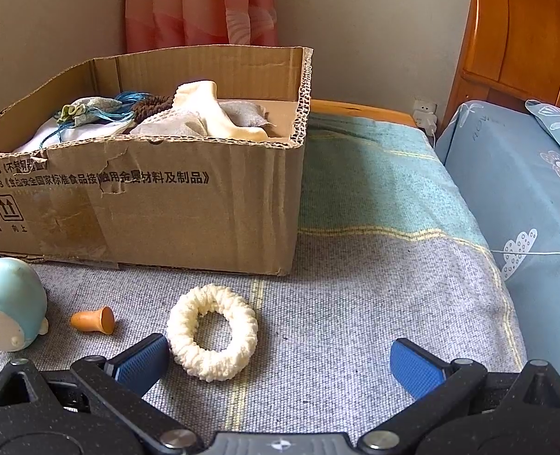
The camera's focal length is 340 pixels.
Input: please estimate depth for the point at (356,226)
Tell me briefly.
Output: About 211 millimetres.
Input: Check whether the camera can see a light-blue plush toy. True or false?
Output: true
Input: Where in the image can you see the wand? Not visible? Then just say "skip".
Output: skip
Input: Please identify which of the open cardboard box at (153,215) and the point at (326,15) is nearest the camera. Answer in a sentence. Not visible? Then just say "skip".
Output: That's the open cardboard box at (153,215).
